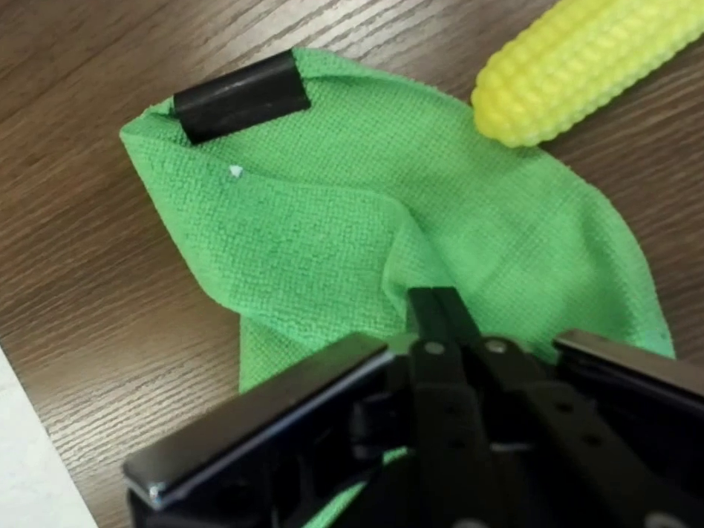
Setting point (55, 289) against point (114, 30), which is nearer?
point (114, 30)

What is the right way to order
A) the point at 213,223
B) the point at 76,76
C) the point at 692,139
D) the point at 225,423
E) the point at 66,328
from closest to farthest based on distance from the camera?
the point at 225,423 < the point at 692,139 < the point at 213,223 < the point at 76,76 < the point at 66,328

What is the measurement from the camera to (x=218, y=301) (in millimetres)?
210

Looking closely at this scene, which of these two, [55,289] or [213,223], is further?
[55,289]

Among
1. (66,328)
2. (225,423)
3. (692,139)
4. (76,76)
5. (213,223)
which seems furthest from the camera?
(66,328)

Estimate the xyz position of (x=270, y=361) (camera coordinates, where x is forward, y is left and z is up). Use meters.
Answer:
(0.216, 0.032, -0.039)

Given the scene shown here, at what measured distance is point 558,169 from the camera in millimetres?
184

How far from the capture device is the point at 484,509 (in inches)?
2.77

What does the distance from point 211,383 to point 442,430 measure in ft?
0.552

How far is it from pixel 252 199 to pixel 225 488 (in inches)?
5.44

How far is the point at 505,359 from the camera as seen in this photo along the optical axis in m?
0.121

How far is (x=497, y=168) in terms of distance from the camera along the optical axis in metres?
0.189

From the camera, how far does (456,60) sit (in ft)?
0.622

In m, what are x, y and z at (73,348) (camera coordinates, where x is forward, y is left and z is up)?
(0.253, 0.130, -0.040)

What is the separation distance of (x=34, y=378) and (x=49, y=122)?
12.1 centimetres

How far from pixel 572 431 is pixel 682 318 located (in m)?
0.124

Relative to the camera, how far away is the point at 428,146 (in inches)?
7.65

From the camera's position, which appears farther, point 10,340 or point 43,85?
point 10,340

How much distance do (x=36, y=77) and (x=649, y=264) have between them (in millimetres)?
253

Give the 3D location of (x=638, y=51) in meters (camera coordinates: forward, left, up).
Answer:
(0.160, -0.084, 0.062)

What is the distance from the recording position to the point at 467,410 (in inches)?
3.76

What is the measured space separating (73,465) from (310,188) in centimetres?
18.3

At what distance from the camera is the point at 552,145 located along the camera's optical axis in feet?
0.611
